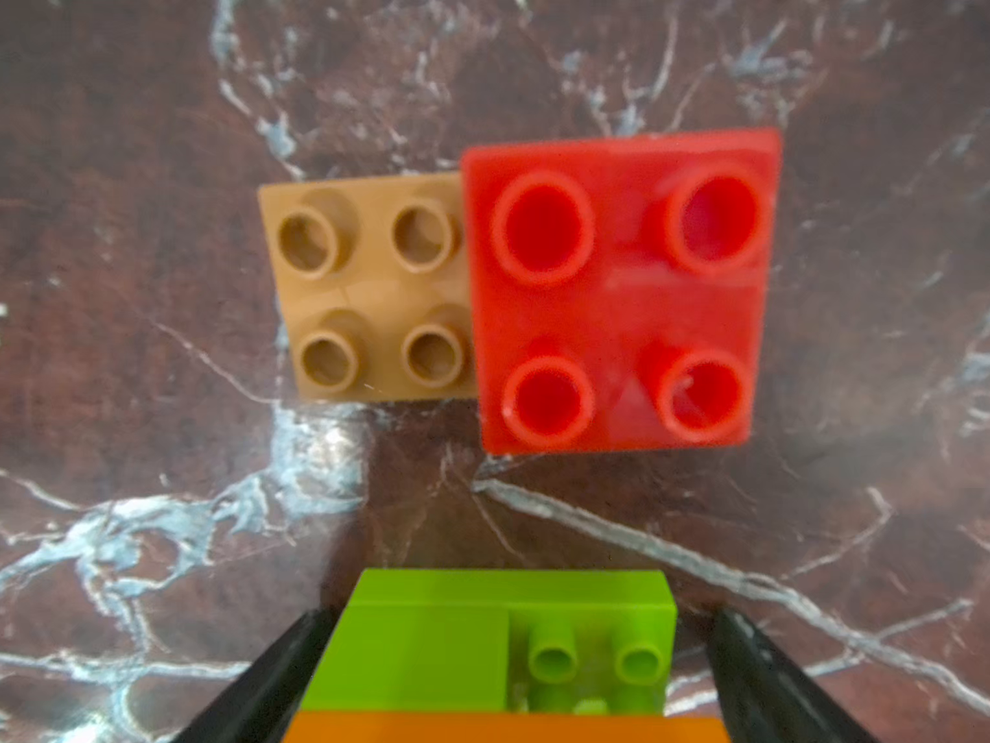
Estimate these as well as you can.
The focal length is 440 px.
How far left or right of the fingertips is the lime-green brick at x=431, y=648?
Left by 0.6 in.
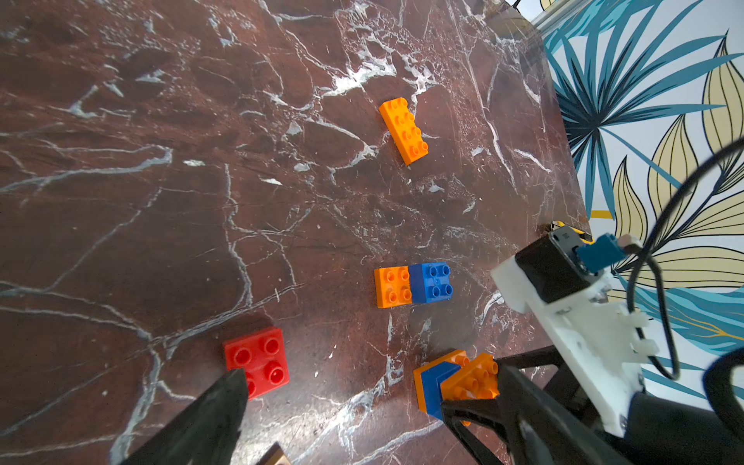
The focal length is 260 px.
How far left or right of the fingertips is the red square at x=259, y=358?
Left by 2.6 in.
